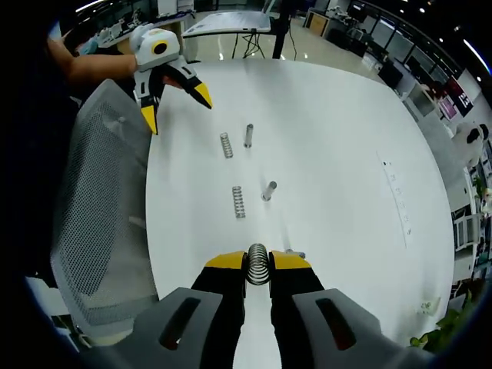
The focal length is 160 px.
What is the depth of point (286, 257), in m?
0.097
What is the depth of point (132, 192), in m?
0.275
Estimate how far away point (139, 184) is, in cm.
29.7
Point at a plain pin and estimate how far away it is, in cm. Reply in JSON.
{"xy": [267, 194], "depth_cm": 25.1}
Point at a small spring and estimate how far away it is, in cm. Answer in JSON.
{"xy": [238, 200], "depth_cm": 27.3}
